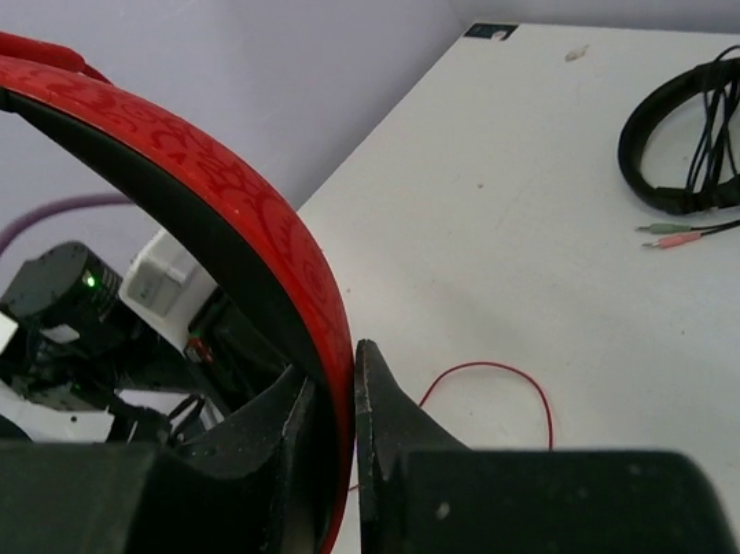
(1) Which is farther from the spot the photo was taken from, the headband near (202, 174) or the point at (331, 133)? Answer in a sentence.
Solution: Of the two, the headband near (202, 174) and the point at (331, 133), the farther is the point at (331, 133).
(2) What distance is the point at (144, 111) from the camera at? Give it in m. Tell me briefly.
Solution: The point at (144, 111) is at a depth of 0.102 m.
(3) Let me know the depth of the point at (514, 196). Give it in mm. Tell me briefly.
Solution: The depth of the point at (514, 196) is 641 mm.
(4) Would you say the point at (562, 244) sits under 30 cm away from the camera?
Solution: No.
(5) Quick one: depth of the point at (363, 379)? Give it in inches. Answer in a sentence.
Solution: From the lens, the point at (363, 379) is about 4.8 in away.
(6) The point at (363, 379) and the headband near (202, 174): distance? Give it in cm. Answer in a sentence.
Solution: distance from the point at (363, 379) to the headband near (202, 174) is roughly 5.6 cm
